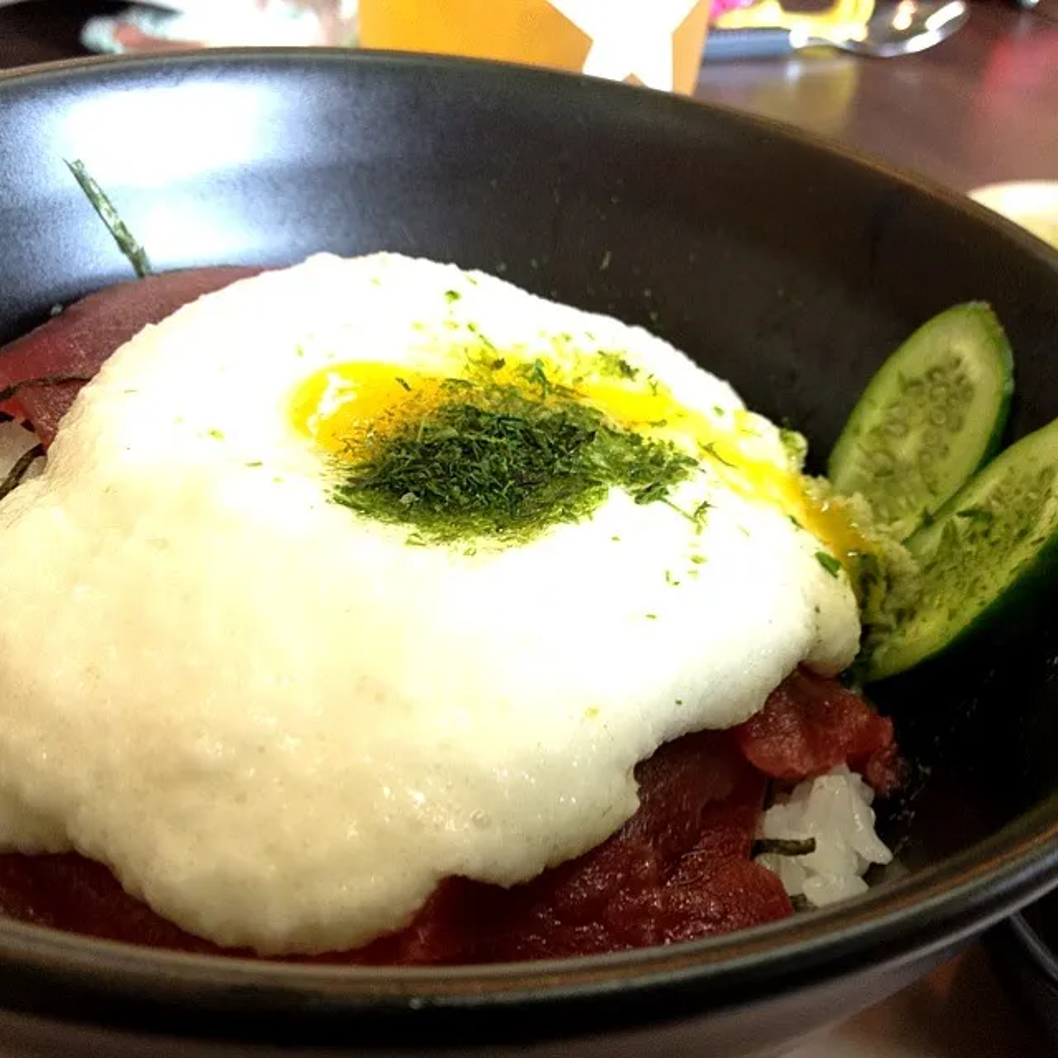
depth of the cucumber slice at <928, 419> - 23 cm
measured depth of the red tuna sashimi at <820, 733> - 21 cm
range the red tuna sashimi at <820, 733> to the cucumber slice at <928, 419> - 5 cm
the spot at pixel <458, 777> distance from viewpoint - 18 cm
straight-line distance the spot at pixel <989, 886> to the spot at pixel <458, 777> - 5 cm
d(the spot at pixel <70, 599>, the spot at pixel <319, 825>) - 4 cm
depth of the spot at pixel <989, 886> - 16 cm
